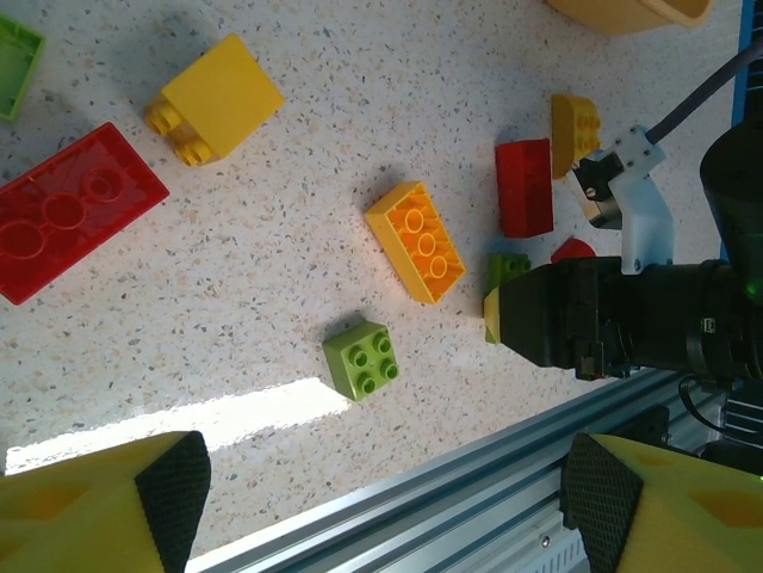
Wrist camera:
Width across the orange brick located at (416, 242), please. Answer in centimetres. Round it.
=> ~4 centimeters.
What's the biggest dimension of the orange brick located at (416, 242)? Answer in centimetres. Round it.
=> ~7 centimeters.
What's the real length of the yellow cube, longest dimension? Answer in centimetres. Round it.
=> ~5 centimeters.
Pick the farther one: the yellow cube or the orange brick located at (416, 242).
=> The orange brick.
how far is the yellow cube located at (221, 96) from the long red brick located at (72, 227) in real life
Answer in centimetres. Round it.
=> ~7 centimeters.
